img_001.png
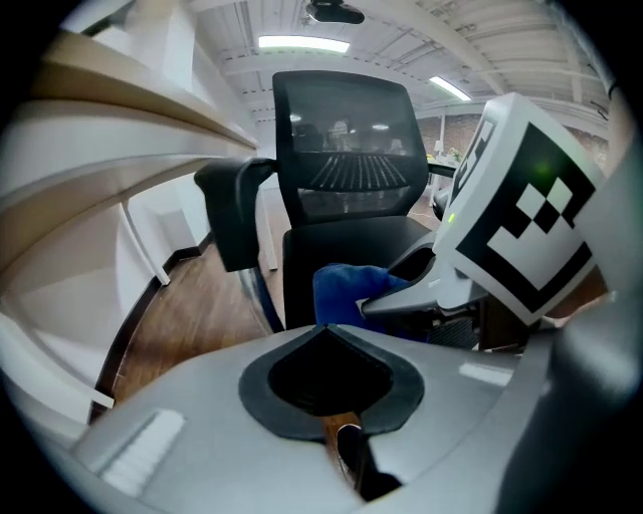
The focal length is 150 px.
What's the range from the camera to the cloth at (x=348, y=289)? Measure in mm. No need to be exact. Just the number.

156

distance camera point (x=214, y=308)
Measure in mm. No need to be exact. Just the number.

728

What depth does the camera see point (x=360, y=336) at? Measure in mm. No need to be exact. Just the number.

87

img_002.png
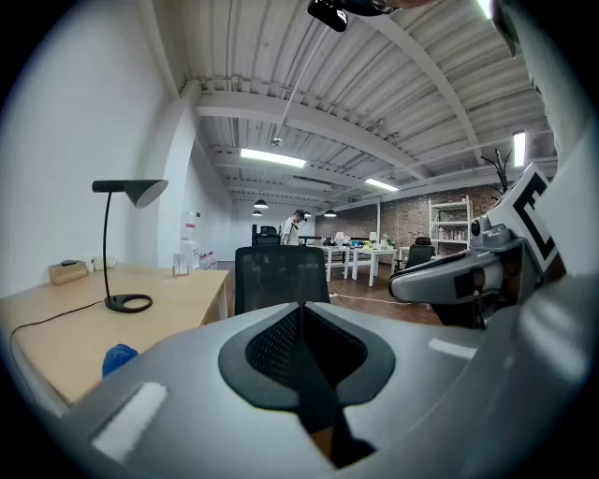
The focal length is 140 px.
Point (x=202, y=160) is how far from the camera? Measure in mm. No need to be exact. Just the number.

2339

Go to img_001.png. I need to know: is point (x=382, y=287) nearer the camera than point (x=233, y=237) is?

no

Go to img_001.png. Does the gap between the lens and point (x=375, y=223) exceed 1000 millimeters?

no

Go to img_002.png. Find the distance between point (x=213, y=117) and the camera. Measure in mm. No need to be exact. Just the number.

1710

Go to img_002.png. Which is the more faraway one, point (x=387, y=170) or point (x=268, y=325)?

point (x=387, y=170)

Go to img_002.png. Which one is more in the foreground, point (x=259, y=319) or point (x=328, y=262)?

point (x=259, y=319)

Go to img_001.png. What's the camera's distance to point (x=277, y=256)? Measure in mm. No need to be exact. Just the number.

1152

